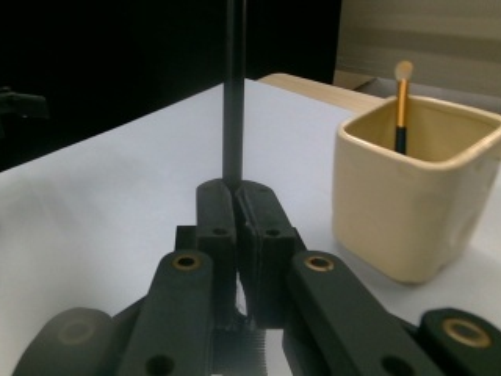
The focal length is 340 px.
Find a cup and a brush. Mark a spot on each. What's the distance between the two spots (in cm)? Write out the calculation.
Cup: pixel (410, 198), depth ≈ 20.5 cm
Brush: pixel (403, 68), depth ≈ 25.3 cm
Difference in the image plane ≈ 9.9 cm
Depth difference = 25.3 - 20.5 = 4.8 cm
Distance = sqrt(difference in the image plane^2 + depth difference^2) = sqrt(9.9^2 + 4.8^2) = 11.0 cm
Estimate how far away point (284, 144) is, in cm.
44.6
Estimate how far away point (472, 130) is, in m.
0.230
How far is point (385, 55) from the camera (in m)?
1.476
